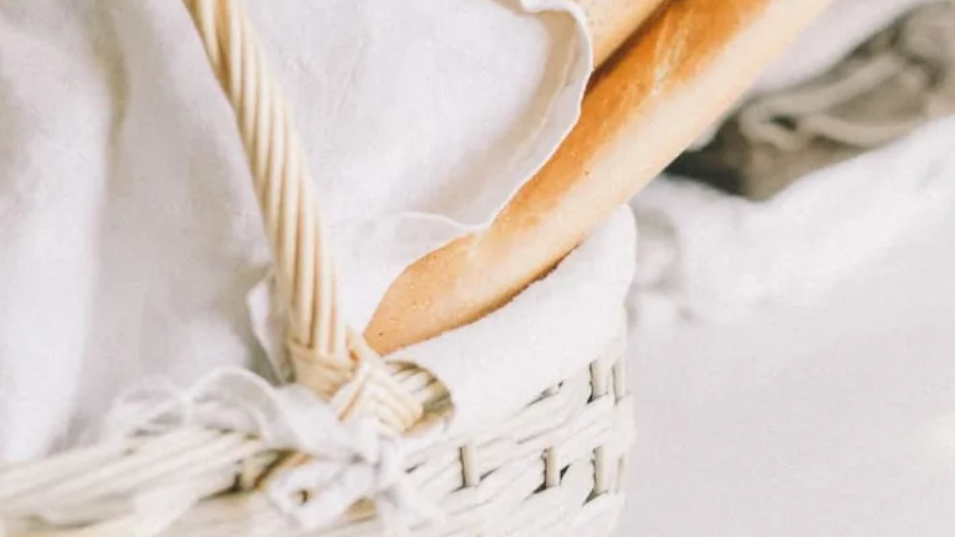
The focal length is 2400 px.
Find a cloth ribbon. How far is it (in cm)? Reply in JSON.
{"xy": [297, 431], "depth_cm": 72.3}
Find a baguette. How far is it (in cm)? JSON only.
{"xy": [674, 80], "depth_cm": 88.3}
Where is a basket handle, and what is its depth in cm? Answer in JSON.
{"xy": [230, 69], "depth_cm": 72.1}
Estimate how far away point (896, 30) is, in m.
1.147
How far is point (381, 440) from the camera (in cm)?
73.1
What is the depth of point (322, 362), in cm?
72.9
